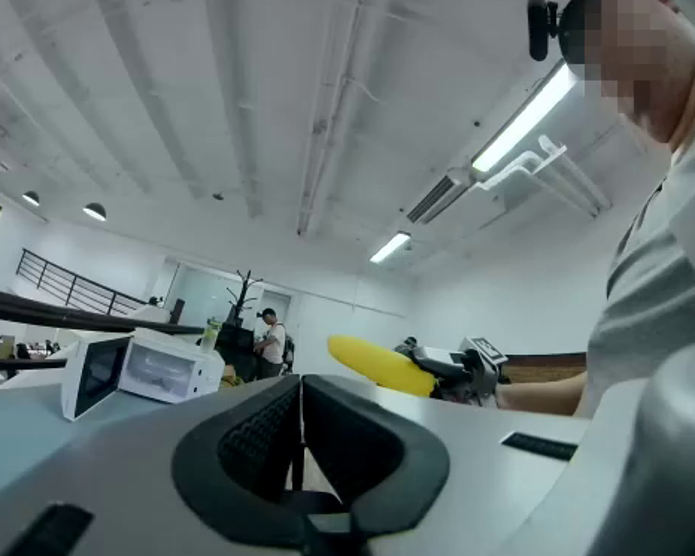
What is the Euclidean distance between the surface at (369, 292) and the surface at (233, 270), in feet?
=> 9.6 ft
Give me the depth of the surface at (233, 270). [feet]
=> Roughly 14.0 ft from the viewpoint.
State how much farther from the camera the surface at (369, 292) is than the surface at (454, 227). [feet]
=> Around 5.2 ft deeper.
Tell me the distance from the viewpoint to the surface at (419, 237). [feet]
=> The camera is 12.7 ft from the surface at (419, 237).
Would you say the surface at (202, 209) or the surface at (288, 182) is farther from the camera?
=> The surface at (202, 209) is the more distant one.
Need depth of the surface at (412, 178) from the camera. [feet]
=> It's roughly 9.2 ft from the lens.
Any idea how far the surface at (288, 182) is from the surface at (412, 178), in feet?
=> 6.2 ft or so.
